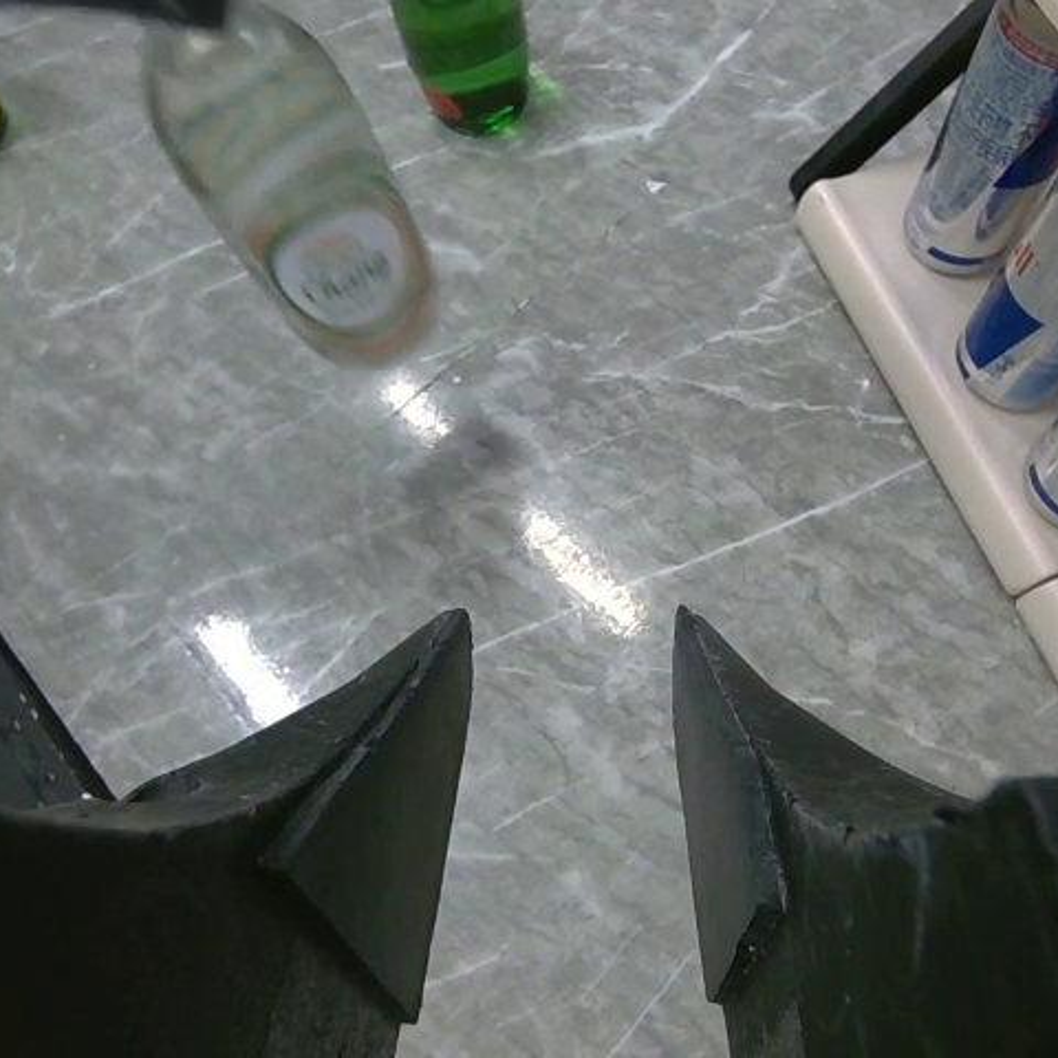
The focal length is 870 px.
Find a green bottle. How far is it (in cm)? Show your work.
Pixel: (466, 45)
Edge pixels: (413, 67), (527, 67)
Size in the image = 527 - 413 = 114 px
True size ≈ 6.3 cm
Distance = focal length * true size / size in the image = 870 * 6.3 / 114 = 48.1 cm
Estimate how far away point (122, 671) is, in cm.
41.8
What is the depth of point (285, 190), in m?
0.28
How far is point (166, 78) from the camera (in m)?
0.27
